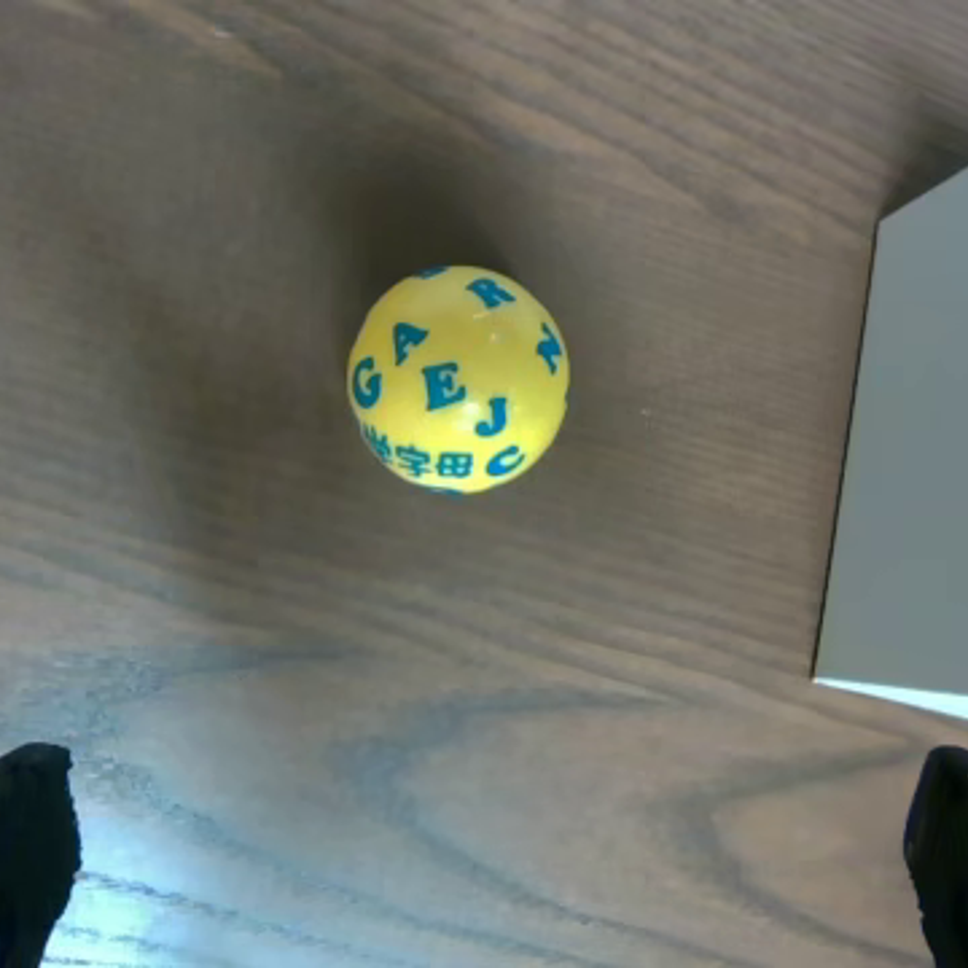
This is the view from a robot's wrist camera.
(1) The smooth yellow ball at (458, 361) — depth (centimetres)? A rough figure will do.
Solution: Maybe 23 centimetres.
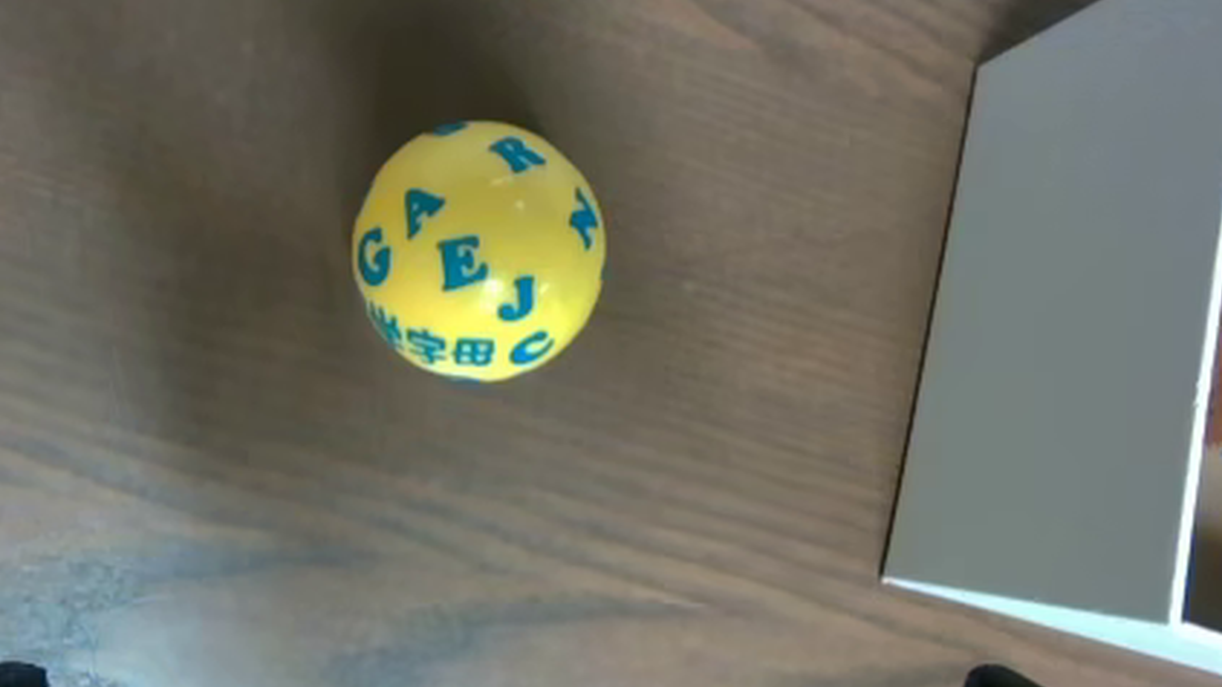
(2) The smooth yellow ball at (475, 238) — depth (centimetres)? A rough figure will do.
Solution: Maybe 21 centimetres.
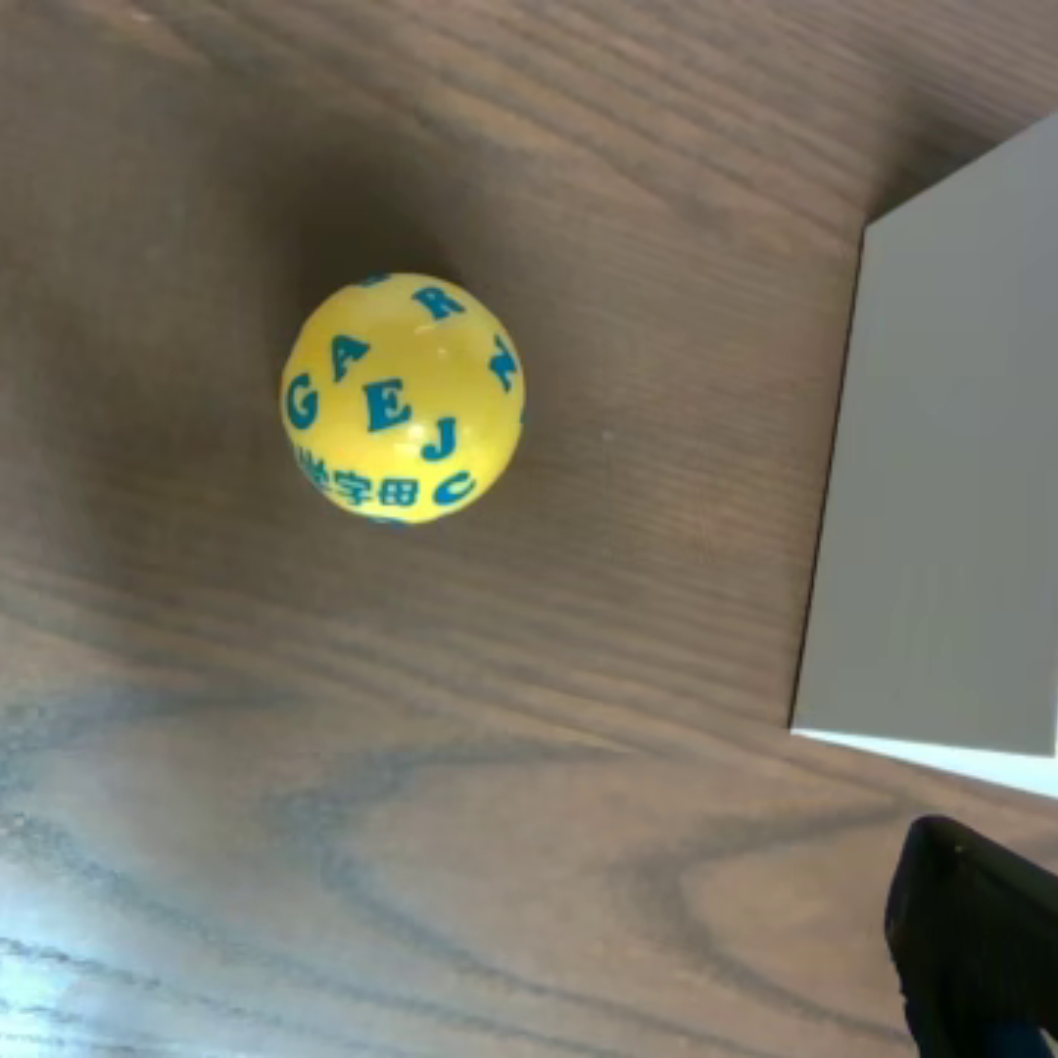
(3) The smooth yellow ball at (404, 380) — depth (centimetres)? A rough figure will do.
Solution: Maybe 23 centimetres.
